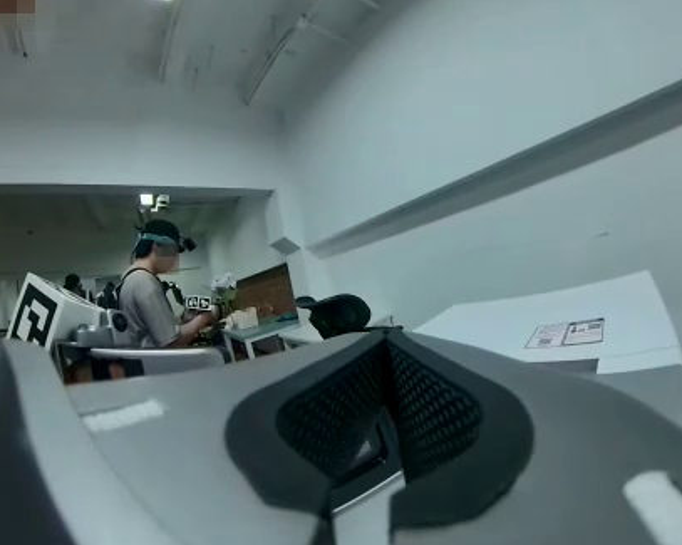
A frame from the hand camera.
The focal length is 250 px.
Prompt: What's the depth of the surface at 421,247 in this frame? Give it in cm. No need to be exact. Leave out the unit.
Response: 162

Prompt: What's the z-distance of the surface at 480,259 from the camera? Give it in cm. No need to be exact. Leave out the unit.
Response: 131

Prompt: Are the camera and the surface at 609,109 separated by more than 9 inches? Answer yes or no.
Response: yes

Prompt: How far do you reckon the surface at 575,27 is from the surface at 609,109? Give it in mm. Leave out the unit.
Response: 439

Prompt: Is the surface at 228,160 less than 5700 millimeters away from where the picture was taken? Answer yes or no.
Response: yes

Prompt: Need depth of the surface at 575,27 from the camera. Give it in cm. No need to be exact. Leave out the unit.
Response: 46

